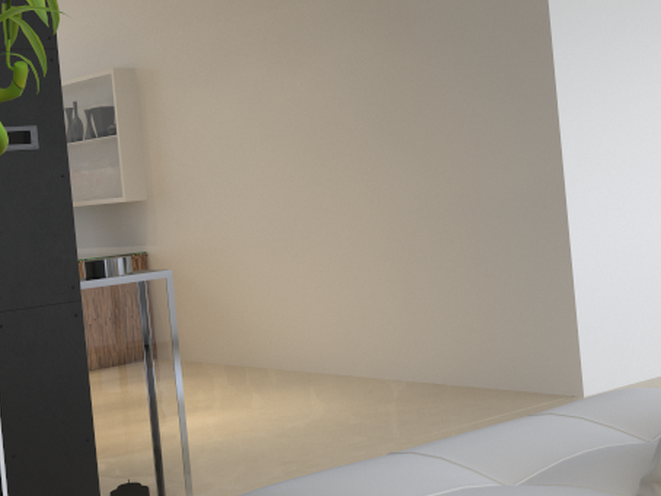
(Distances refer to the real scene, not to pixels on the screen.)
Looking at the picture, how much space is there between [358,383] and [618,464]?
4595mm

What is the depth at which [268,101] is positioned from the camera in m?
7.82

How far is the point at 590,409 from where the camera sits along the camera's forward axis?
3.17 metres

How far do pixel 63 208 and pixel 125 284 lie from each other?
339 millimetres

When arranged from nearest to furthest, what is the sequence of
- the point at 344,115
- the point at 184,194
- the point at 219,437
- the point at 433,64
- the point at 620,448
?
the point at 620,448, the point at 219,437, the point at 433,64, the point at 344,115, the point at 184,194

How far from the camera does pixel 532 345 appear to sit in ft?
20.5

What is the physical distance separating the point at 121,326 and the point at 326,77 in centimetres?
344

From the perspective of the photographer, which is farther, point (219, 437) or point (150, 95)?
point (150, 95)

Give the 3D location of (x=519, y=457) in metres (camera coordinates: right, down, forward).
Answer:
(0.41, 0.45, 2.80)

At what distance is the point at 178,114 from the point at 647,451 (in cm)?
638

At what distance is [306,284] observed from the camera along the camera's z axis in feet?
25.3

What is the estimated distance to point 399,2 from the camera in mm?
6772

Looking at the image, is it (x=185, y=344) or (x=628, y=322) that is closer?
(x=628, y=322)

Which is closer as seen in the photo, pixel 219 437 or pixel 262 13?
pixel 219 437

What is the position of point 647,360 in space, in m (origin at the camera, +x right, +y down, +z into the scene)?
(1.56, 0.55, 6.31)

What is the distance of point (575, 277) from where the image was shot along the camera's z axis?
6.01 meters

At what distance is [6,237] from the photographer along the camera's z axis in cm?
391

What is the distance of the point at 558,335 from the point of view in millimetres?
6113

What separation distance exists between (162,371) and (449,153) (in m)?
2.74

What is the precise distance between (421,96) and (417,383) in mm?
1533

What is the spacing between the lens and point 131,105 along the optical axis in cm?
903

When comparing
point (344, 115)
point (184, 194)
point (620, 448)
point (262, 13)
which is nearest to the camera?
point (620, 448)

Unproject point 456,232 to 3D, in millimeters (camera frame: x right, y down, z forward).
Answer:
(648, -82, 6609)
